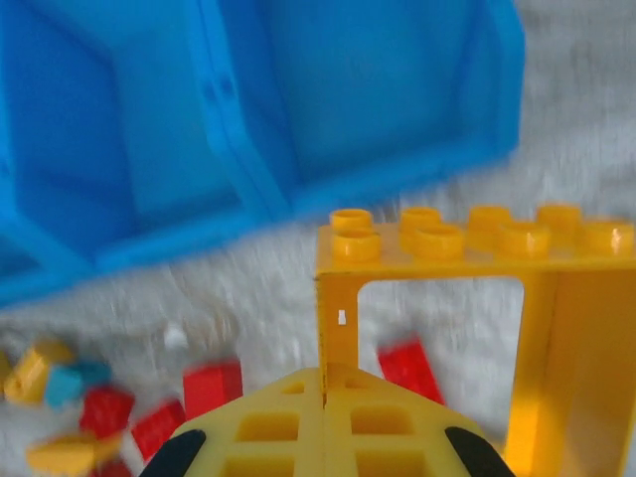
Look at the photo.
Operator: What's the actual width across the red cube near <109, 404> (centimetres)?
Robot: Just about 3.5cm.
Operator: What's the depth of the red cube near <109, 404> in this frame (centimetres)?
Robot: Looks like 30.3cm.
